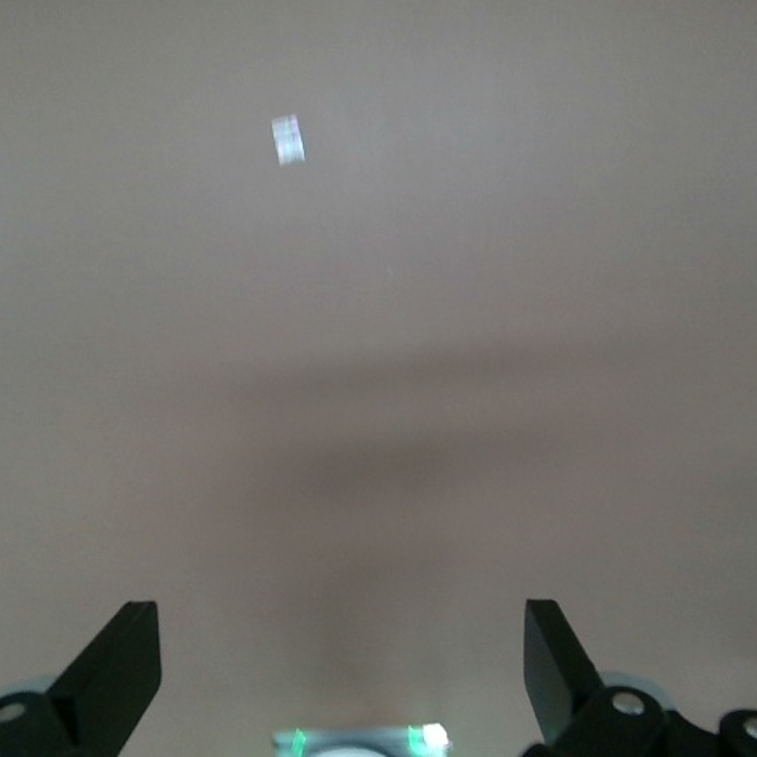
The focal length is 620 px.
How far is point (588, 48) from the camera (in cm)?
53.4
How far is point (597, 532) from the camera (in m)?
0.636
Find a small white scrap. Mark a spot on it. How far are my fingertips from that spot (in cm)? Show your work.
Where the fingertips would meet: pixel (342, 614), depth: about 16.4 cm
Small white scrap: pixel (285, 125), depth: about 55.7 cm
Forward = object depth - fingertip depth = 55.7 - 16.4 = 39.3 cm
Right of the fingertips: about -7.6 cm
Down from the fingertips: about -29.1 cm
Distance = sqrt(forward^2 + right^2 + down^2) = sqrt(39.3^2 + (-7.6)^2 + (-29.1)^2) = 49.5 cm
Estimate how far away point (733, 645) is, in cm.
66.0
